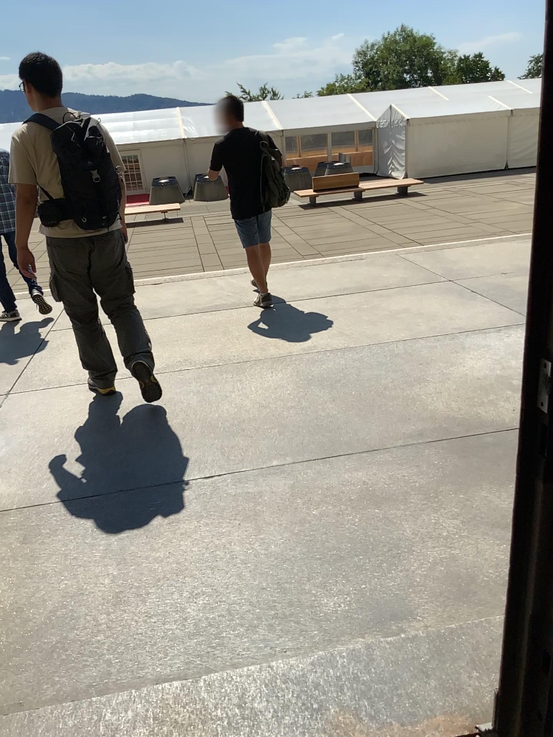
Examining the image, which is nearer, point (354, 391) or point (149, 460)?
point (149, 460)

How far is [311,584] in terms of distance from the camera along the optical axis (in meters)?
1.97

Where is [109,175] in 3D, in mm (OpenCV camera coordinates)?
(-815, -908, 3002)

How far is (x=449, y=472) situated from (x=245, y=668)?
48.1 inches

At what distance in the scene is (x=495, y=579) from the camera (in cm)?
192

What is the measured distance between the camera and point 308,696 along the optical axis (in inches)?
62.1

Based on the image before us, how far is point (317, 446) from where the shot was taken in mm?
2846

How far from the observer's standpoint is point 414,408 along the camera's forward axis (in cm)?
311

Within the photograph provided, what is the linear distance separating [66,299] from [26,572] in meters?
1.64

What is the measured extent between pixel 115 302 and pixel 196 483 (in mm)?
1264

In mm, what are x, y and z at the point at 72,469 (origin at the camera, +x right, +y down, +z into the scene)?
(-952, 510, 2863)

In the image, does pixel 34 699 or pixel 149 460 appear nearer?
pixel 34 699

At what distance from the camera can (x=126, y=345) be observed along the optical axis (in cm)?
339

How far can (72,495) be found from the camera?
262 cm

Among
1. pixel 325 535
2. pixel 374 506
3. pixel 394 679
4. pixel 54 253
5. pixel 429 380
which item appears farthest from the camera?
pixel 429 380

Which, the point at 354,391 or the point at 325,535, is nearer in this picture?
the point at 325,535

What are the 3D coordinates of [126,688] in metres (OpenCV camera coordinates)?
(-0.40, 0.89, 1.65)

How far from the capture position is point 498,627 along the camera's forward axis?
1714mm

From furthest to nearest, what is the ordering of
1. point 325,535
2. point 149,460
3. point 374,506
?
point 149,460
point 374,506
point 325,535

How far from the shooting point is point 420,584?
1.92 meters

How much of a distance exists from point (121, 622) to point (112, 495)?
758mm

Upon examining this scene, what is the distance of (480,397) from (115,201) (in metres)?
2.11

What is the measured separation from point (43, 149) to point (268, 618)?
2.44 m
